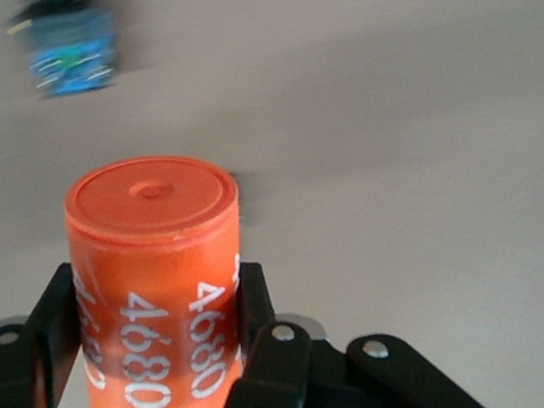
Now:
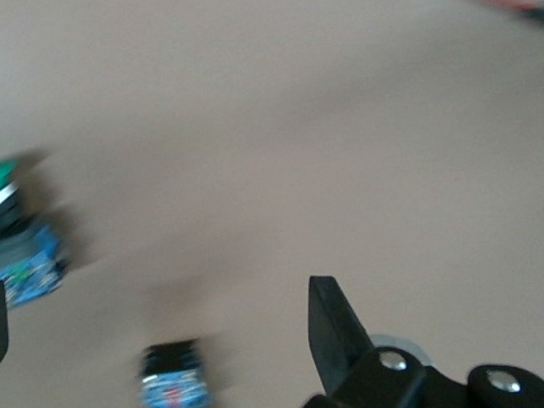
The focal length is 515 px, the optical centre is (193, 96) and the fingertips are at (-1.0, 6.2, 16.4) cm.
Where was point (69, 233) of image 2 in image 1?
[129, 28]
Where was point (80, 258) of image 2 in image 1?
[135, 60]
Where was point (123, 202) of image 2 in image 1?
[203, 6]
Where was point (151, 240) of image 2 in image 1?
[222, 58]
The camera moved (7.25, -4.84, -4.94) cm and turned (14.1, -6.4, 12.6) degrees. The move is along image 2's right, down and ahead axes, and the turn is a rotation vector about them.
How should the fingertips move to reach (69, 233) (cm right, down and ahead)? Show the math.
Match in image 1: (129, 28)
Lens distortion: small
With the camera's turn undone = (129, 28) rotated by (-14.1, 6.4, -12.6) degrees = (187, 164)
Shift in x = 187 − 69 = 118 px
Pixels from centre = 187 − 193 = -6 px
Depth = (focal length × move right − pixels from centre × move ahead) / shift = (515 × 7.25 − (-6) × (-4.94)) / 118 = (3733.75 − 29.64) / 118 = 3704.11 / 118 = 31.4 cm
Right of the camera = (x − centre x) × depth / focal length = (69 − 193) × 31.4 / 515 = -7.6 cm
Down from the camera = (y − centre y) × depth / focal length = (233 − 96) × 31.4 / 515 = 8.4 cm
From the fingertips = (right, down, depth) − fingertips = (-7.6, 8.4, 31.4) − (-1.0, 6.2, 16.4) = (-6.6, 2.2, 15.0) cm
If I closed now, would that point be between the fingertips? no
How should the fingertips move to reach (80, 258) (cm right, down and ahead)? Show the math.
Match in image 1: (135, 60)
Lens distortion: small
With the camera's turn undone = (135, 60) rotated by (-14.1, 6.4, -12.6) degrees = (200, 194)
Shift in x = 200 − 80 = 120 px
Pixels from centre = 200 − 193 = 7 px
Depth = (focal length × move right − pixels from centre × move ahead) / shift = (515 × 7.25 − 7 × (-4.94)) / 120 = (3733.75 − (-34.58)) / 120 = 3768.33 / 120 = 31.4 cm
Right of the camera ≈ -6.9 cm
Down from the camera ≈ 10.0 cm
From the fingertips = (right, down, depth) − fingertips = (-6.9, 10.0, 31.4) − (-1.0, 6.2, 16.4) = (-5.9, 3.8, 15.0) cm
If I closed now, would that point be between the fingertips? no
